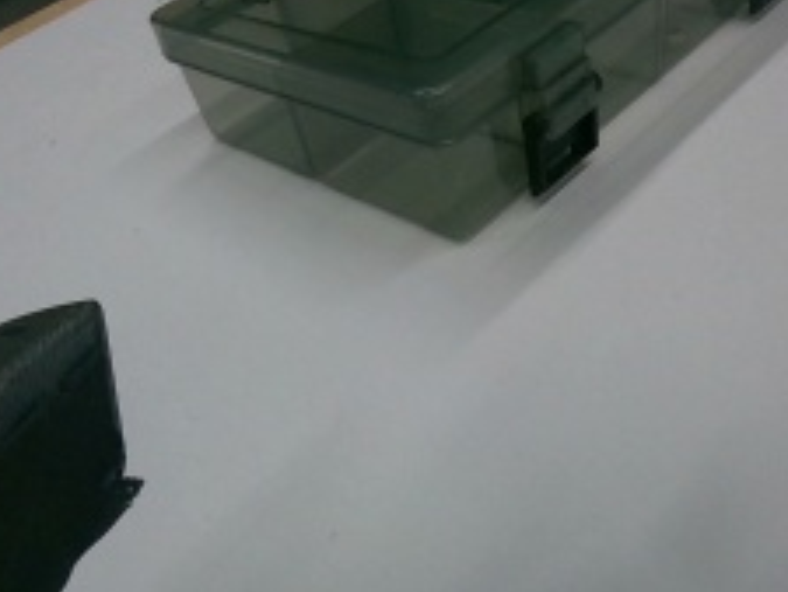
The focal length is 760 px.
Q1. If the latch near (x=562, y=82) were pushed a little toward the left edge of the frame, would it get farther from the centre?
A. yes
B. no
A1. B.

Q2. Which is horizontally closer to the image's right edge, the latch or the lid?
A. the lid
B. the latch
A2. B.

